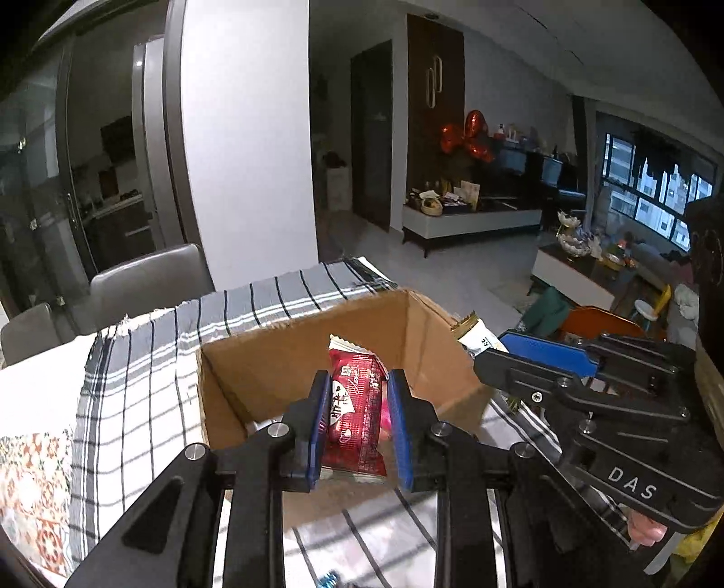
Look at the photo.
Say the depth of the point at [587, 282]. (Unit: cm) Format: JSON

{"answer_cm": 132.7}

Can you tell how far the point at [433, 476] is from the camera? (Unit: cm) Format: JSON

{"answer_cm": 6.5}

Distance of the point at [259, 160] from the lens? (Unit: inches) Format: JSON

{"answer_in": 43.3}

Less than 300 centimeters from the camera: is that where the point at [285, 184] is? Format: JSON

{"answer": true}

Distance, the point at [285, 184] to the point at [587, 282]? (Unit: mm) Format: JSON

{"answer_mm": 1869}

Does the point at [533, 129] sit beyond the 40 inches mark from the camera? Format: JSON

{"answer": true}

